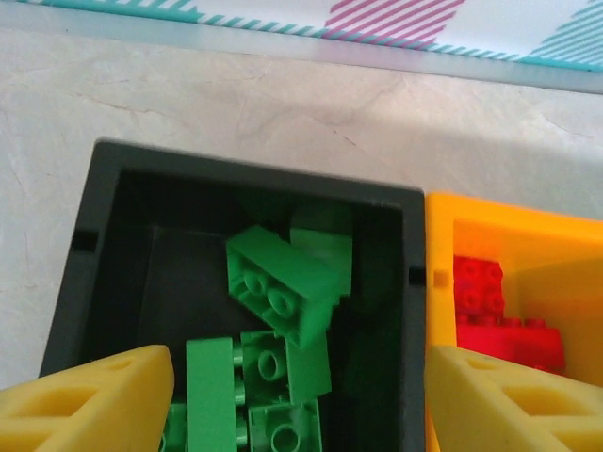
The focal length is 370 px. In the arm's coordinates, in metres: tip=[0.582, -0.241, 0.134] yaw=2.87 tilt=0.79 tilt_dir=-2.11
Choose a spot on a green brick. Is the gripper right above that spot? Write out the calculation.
Green brick: pixel (281, 374)
Spot straight below the gripper: (253, 356)
Offset right in the image ≈ 0.012 m
Offset up in the image ≈ -0.008 m
Image right, in the arm's axes = (cos(yaw), sin(yaw)) = (cos(2.87), sin(2.87)) = (-0.963, 0.268)
Image up, in the arm's axes = (-sin(yaw), cos(yaw)) = (-0.268, -0.963)
Move = offset right * image right + offset up * image up = 0.012 * (-0.963, 0.268) + (-0.008) * (-0.268, -0.963) = (-0.009, 0.011) m
Goal = tip + move = (0.582, -0.241) + (-0.009, 0.011) = (0.573, -0.230) m
Distance to move = sqrt((-0.009)^2 + 0.011^2) = 0.014 m
Lined up (within 0.02 m)? 0.014 < 0.02, so yes
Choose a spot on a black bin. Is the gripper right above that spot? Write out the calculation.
Black bin: pixel (143, 282)
Spot straight below the gripper: (253, 356)
Offset right in the image ≈ -0.052 m
Offset up in the image ≈ 0.034 m
Image right, in the arm's axes = (cos(yaw), sin(yaw)) = (cos(2.87), sin(2.87)) = (-0.963, 0.268)
Image up, in the arm's axes = (-sin(yaw), cos(yaw)) = (-0.268, -0.963)
Move = offset right * image right + offset up * image up = -0.052 * (-0.963, 0.268) + 0.034 * (-0.268, -0.963) = (0.041, -0.047) m
Goal = tip + move = (0.582, -0.241) + (0.041, -0.047) = (0.623, -0.288) m
Distance to move = sqrt(0.041^2 + (-0.047)^2) = 0.062 m
Lined up (within 0.02 m)? 0.062 >= 0.02, so no
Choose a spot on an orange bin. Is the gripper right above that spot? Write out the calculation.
Orange bin: pixel (549, 253)
Spot straight below the gripper: (253, 356)
Offset right in the image ≈ 0.142 m
Offset up in the image ≈ 0.046 m
Image right, in the arm's axes = (cos(yaw), sin(yaw)) = (cos(2.87), sin(2.87)) = (-0.963, 0.268)
Image up, in the arm's axes = (-sin(yaw), cos(yaw)) = (-0.268, -0.963)
Move = offset right * image right + offset up * image up = 0.142 * (-0.963, 0.268) + 0.046 * (-0.268, -0.963) = (-0.149, -0.006) m
Goal = tip + move = (0.582, -0.241) + (-0.149, -0.006) = (0.433, -0.247) m
Distance to move = sqrt((-0.149)^2 + (-0.006)^2) = 0.149 m
Lined up (within 0.02 m)? 0.149 >= 0.02, so no
